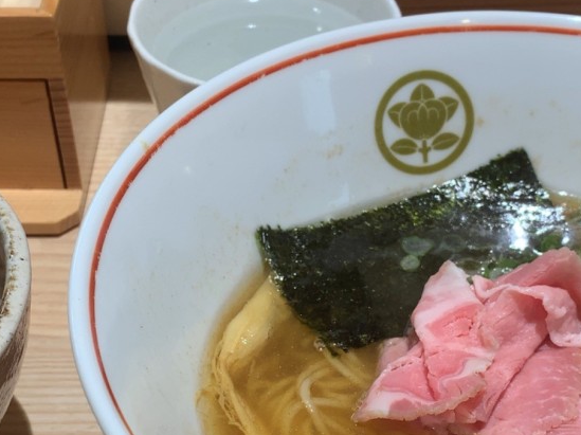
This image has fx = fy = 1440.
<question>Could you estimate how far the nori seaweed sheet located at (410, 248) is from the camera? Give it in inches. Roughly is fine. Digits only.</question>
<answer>15</answer>
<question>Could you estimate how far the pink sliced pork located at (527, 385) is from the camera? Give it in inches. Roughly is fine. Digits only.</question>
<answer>13</answer>
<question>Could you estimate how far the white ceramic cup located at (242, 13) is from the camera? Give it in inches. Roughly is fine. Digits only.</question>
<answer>18</answer>
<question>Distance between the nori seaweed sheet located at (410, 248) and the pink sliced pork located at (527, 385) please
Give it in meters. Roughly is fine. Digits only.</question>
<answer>0.06</answer>
